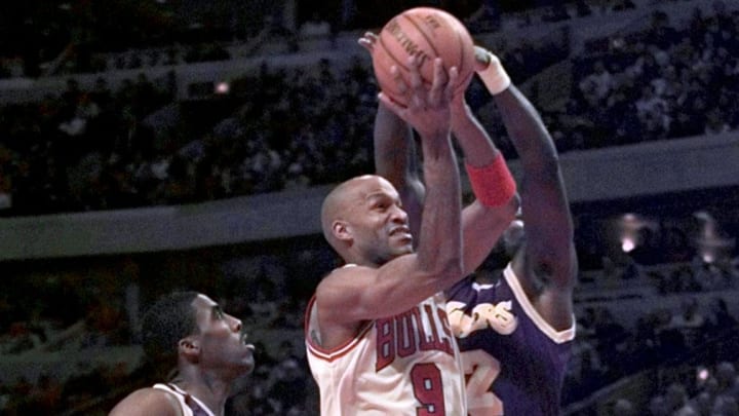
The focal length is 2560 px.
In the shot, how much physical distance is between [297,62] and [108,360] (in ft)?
20.4

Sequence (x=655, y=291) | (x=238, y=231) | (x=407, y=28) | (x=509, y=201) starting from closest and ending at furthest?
(x=407, y=28) < (x=509, y=201) < (x=655, y=291) < (x=238, y=231)

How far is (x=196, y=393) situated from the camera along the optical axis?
27.0 feet

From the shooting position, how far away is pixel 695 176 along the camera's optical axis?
26.4m

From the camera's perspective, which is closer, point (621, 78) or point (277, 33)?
point (621, 78)

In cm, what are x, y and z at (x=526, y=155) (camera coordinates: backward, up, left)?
(-828, 17, -51)

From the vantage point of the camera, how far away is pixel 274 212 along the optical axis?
29984 mm

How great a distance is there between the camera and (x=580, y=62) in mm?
30016

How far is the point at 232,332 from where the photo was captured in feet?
27.5

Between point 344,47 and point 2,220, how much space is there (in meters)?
5.13

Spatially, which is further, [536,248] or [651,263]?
[651,263]

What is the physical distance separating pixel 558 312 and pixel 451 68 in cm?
212

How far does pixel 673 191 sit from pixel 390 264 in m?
20.3

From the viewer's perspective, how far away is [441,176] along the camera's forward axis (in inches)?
260

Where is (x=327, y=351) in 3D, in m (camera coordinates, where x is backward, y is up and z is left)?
(-7.14, -0.40, 0.12)

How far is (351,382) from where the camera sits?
7047mm

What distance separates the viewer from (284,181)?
99.0ft

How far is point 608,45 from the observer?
97.2ft

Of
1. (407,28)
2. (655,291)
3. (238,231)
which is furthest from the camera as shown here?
(238,231)

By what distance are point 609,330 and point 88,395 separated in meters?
6.47

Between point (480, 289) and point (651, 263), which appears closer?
point (480, 289)

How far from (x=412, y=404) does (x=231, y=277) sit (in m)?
25.1

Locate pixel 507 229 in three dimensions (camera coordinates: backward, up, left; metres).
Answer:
(-8.95, -0.08, -0.48)
